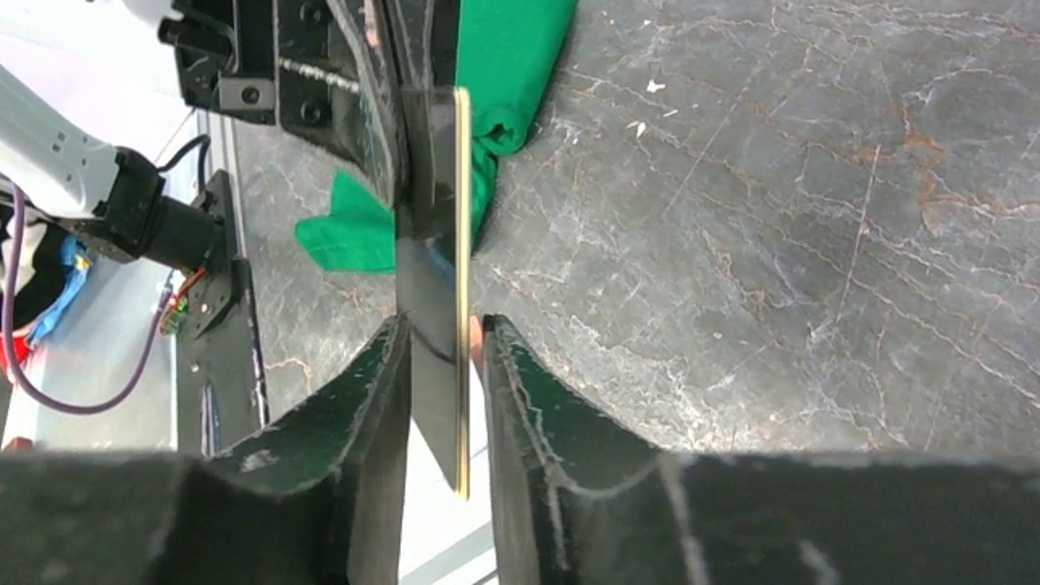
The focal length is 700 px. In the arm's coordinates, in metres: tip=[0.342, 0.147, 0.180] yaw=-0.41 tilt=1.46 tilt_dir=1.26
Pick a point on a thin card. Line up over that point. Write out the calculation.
Thin card: at (438, 264)
Going straight down, the gripper lands at: (456, 332)
Gap right in the image ≈ -0.001 m
Gap up in the image ≈ 0.016 m
Image right, in the arm's axes = (cos(yaw), sin(yaw)) = (cos(-0.41), sin(-0.41)) = (0.917, -0.399)
Image up, in the arm's axes = (-sin(yaw), cos(yaw)) = (0.399, 0.917)
Move = gap right × image right + gap up × image up = -0.001 × (0.917, -0.399) + 0.016 × (0.399, 0.917) = (0.005, 0.015) m
New position = tip + move = (0.342, 0.147) + (0.005, 0.015) = (0.347, 0.162) m
Distance to move = √(0.005² + 0.015²) = 0.016 m
Lined up already (within 0.02 m)? 0.016 < 0.02, so yes
